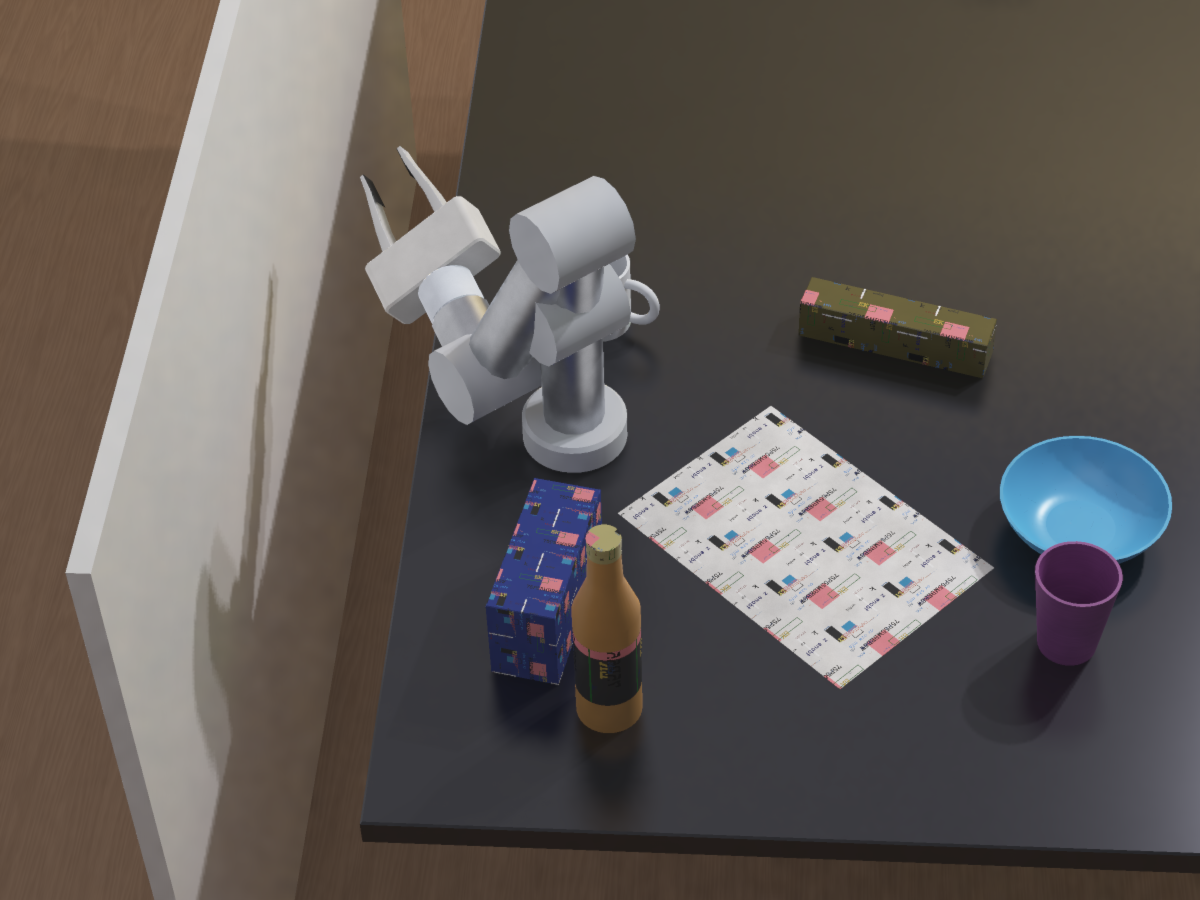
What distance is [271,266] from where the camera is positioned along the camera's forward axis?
267.3 centimetres

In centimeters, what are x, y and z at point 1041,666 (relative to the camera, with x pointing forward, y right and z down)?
(231.6, 40.3, 19.8)

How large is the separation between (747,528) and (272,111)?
68.2cm

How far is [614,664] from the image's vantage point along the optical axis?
2.205 meters

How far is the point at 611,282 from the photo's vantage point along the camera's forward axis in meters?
2.378

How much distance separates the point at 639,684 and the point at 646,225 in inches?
26.21

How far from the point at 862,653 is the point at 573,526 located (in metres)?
0.290

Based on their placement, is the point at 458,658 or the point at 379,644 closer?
the point at 458,658

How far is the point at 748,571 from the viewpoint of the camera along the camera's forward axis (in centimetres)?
240.3

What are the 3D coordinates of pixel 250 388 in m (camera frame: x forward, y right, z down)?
(2.579, -0.355, -0.063)

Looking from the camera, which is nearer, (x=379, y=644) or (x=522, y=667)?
(x=522, y=667)

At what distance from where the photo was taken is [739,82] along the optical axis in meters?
2.909

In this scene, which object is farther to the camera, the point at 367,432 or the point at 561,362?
the point at 367,432

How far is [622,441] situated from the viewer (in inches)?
98.51

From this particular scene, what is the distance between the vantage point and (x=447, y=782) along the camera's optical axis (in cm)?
224.3

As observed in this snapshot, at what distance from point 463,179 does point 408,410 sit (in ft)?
2.319

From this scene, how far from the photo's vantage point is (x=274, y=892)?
2793mm
